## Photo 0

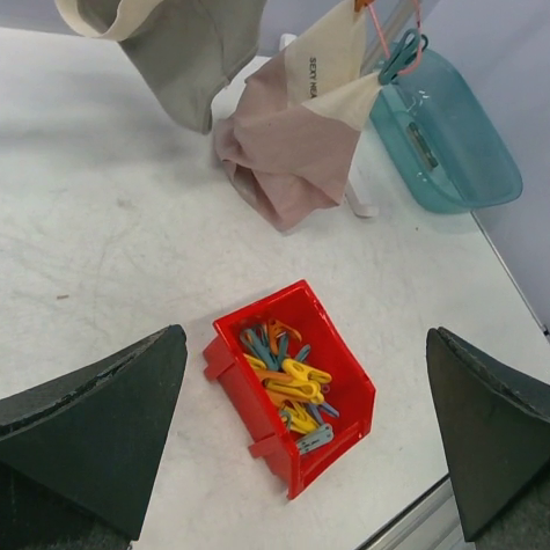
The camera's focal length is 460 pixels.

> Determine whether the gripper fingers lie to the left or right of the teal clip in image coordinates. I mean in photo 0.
left
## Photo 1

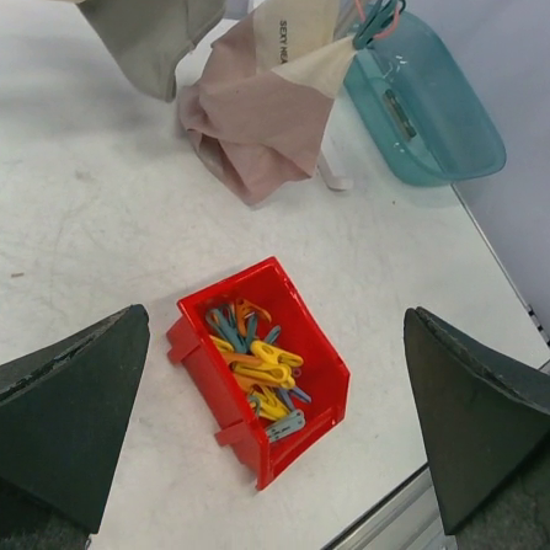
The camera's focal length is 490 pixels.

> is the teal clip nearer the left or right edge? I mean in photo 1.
right
